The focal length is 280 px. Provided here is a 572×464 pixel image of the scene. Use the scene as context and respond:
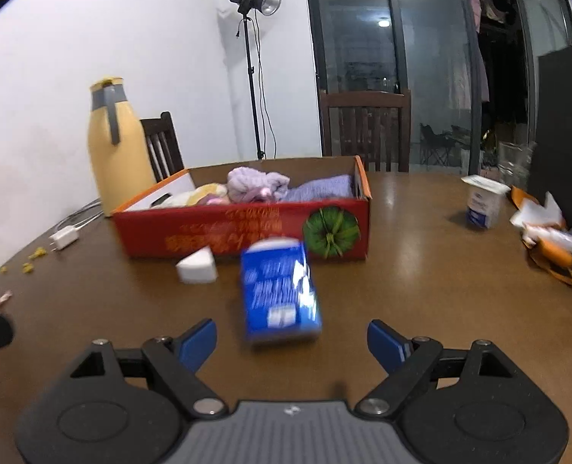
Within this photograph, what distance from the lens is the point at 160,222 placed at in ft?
1.047

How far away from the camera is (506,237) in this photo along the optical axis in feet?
1.025

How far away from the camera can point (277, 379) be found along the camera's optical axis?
0.574ft

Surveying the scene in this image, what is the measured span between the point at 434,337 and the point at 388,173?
1.644 ft

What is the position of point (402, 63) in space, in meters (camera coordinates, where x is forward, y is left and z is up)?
(1.599, -0.798, 1.205)

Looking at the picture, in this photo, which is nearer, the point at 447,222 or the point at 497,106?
the point at 447,222

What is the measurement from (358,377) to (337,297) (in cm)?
9.0

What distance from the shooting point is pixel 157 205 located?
0.423 meters

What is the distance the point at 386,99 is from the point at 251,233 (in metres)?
1.064

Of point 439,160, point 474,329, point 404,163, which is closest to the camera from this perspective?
point 474,329

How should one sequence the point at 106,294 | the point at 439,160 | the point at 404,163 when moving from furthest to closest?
the point at 439,160 → the point at 404,163 → the point at 106,294

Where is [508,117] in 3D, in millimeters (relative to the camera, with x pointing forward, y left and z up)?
(1943, -2137, 1191)

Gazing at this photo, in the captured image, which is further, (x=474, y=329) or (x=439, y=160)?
(x=439, y=160)

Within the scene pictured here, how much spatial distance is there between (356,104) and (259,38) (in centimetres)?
104.5

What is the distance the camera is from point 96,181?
1.750 feet

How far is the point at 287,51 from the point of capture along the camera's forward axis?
1.651m

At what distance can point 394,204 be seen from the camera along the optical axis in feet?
1.442

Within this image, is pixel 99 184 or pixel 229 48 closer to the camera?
pixel 99 184

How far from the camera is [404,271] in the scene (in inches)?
10.73

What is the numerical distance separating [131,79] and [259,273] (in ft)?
3.727

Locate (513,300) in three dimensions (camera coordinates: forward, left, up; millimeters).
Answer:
(203, -222, -62)

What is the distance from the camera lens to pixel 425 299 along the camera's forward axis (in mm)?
231

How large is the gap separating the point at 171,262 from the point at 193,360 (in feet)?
0.833
